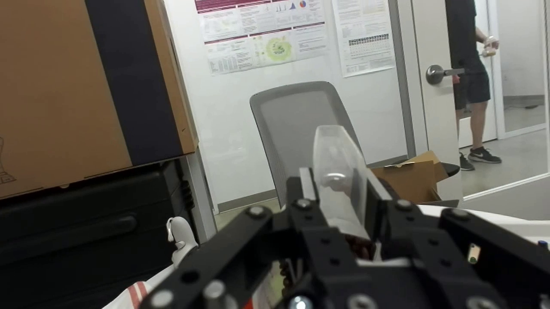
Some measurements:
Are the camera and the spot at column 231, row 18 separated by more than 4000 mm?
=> nope
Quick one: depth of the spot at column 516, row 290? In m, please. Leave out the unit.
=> 0.099
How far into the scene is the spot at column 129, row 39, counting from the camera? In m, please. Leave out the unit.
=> 0.780
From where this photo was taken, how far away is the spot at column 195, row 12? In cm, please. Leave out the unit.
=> 236.1
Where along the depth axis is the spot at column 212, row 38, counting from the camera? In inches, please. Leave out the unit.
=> 94.6
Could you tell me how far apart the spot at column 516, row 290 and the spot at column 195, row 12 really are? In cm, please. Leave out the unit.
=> 260.6
